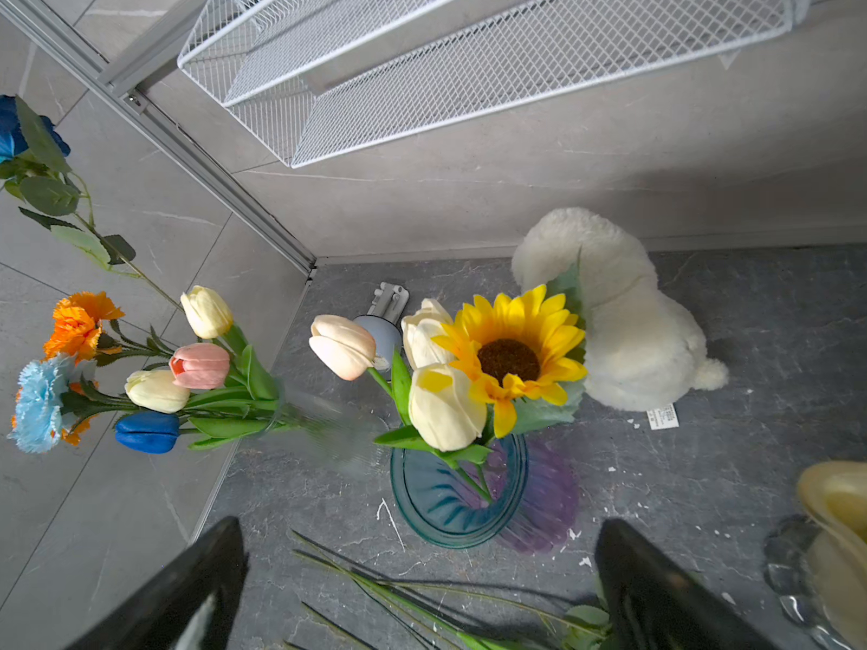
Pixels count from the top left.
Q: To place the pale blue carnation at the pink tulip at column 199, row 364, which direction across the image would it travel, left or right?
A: right
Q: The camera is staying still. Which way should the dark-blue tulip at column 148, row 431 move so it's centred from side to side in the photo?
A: right
